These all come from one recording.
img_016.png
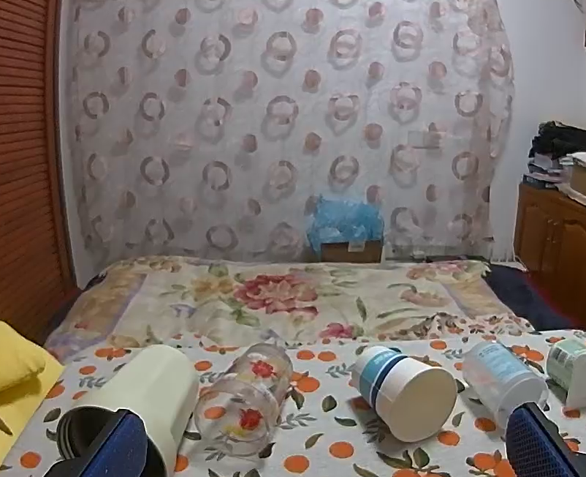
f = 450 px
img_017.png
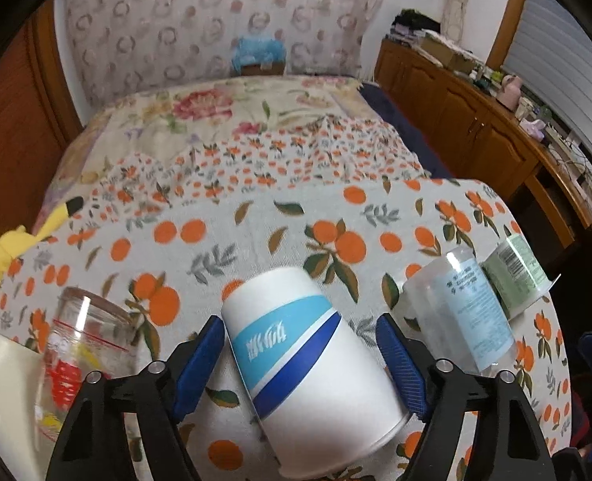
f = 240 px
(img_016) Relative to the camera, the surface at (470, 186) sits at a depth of 2.25 m.
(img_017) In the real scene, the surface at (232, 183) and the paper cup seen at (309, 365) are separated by 0.55 m, point to point.
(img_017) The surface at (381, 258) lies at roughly 0.18 m from the camera.
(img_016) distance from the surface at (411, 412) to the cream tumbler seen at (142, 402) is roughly 0.22 m
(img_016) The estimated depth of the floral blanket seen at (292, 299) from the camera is 1.35 m.
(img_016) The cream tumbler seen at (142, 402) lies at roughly 0.30 m from the camera.
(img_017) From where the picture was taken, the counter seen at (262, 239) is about 0.18 m away.
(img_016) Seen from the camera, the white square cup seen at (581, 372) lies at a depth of 0.37 m.
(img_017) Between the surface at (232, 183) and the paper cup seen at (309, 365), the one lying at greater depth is the surface at (232, 183).
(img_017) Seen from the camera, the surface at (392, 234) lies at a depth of 0.19 m.
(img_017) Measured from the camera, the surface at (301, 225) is 0.19 m away.
